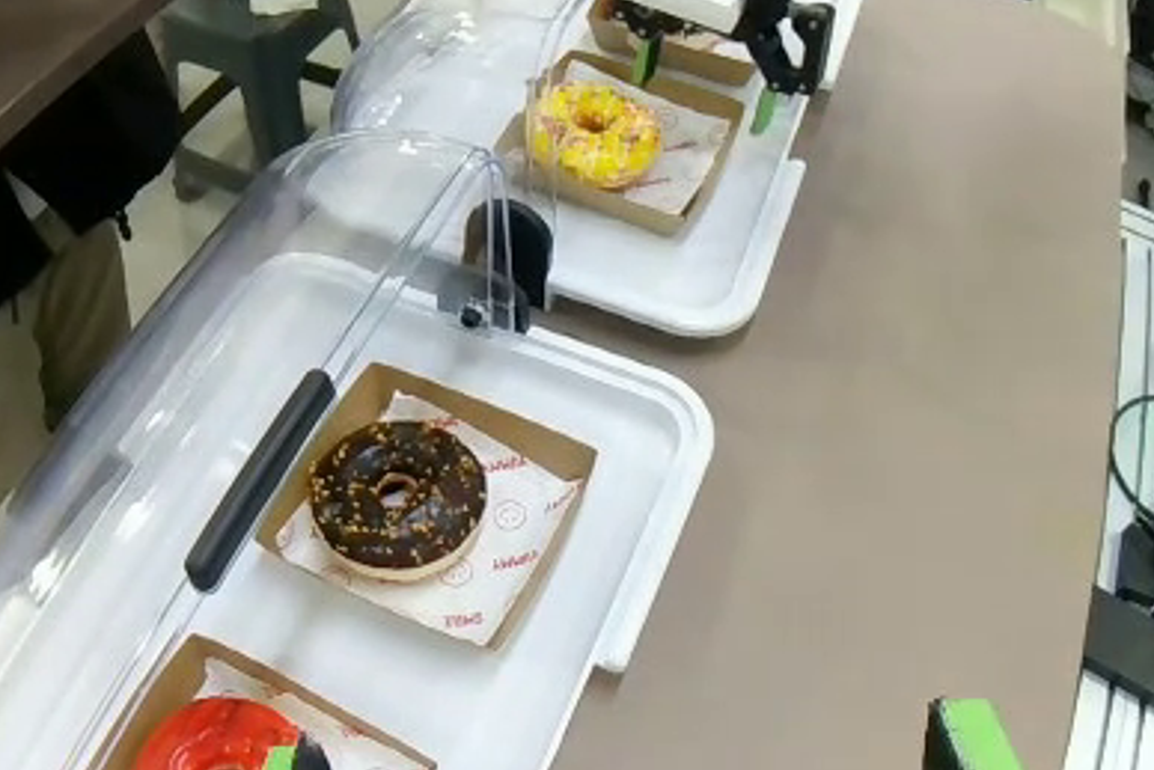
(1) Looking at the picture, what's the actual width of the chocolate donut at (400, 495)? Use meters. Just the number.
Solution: 0.093
